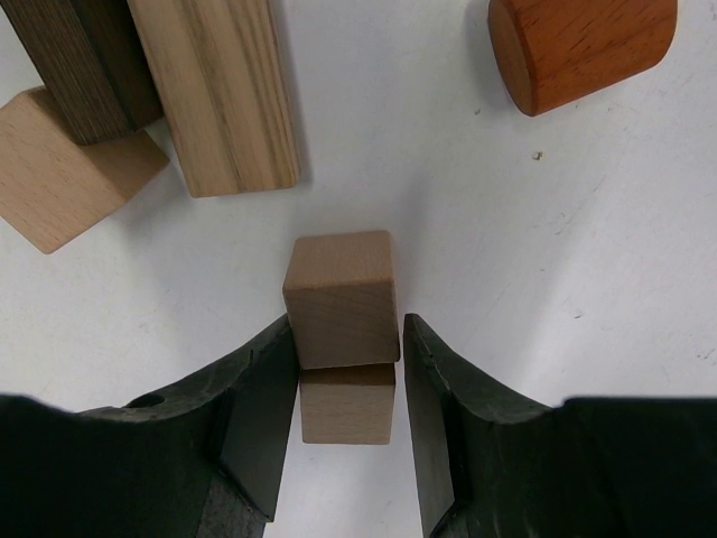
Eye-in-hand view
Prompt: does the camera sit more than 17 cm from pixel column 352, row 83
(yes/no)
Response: no

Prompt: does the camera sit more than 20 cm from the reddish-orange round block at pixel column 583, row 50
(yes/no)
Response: no

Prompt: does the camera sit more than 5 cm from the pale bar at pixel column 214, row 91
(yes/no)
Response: yes

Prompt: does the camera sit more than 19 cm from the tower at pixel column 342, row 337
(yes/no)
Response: no

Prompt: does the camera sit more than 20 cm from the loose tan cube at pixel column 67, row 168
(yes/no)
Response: no

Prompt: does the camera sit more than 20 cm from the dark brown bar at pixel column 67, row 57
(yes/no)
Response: no

